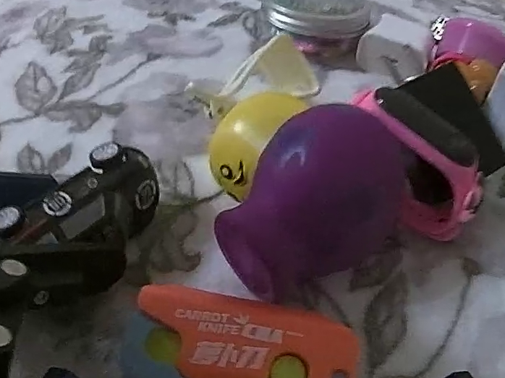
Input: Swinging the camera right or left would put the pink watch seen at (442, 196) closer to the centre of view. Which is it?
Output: right
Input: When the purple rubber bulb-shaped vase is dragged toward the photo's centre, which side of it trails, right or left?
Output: right
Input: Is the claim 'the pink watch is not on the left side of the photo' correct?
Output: yes
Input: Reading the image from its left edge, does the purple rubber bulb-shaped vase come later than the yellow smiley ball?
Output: yes
